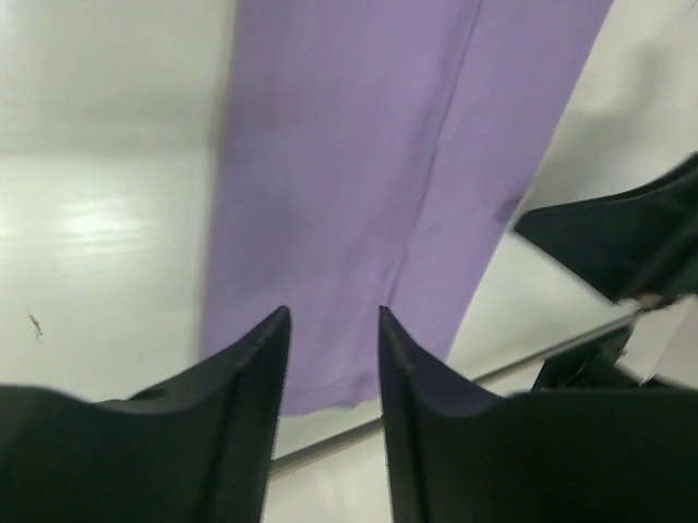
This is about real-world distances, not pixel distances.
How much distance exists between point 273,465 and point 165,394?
288mm

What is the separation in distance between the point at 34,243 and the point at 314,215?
0.128m

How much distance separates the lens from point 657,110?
363 mm

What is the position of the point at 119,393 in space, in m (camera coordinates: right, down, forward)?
(-0.124, 0.069, 0.230)

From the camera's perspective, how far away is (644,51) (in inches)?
12.37

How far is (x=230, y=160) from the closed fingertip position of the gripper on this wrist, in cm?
9.5

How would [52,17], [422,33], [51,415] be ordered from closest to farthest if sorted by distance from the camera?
[51,415] → [52,17] → [422,33]

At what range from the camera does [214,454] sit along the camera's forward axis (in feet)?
0.223

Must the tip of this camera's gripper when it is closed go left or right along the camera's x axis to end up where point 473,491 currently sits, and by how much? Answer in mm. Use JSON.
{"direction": "right", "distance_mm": 20}

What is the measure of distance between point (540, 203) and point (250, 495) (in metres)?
0.321

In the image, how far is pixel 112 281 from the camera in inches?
7.79

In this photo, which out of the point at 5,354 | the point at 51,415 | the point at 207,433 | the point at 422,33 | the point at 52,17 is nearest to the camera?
the point at 51,415

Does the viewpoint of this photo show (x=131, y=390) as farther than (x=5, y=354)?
Yes

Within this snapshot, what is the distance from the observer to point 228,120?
18.9cm

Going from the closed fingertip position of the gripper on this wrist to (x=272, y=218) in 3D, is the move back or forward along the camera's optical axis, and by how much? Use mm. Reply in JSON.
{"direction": "forward", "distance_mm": 75}

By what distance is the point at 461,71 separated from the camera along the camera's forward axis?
0.239 metres

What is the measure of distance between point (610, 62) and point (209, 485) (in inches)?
14.15

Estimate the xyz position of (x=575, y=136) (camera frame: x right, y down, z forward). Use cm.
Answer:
(17.2, -9.8, 32.2)

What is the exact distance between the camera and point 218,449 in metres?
0.070

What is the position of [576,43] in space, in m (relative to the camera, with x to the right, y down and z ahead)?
(0.147, -0.144, 0.274)

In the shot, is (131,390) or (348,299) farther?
(348,299)

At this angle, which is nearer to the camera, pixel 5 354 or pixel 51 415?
pixel 51 415

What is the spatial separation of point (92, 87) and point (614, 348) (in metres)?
0.633

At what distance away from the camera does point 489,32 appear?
235 millimetres

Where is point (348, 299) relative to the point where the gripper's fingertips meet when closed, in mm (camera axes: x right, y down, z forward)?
(6, 5, 133)

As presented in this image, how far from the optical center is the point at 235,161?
0.199 metres

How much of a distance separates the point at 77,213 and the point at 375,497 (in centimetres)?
39.1
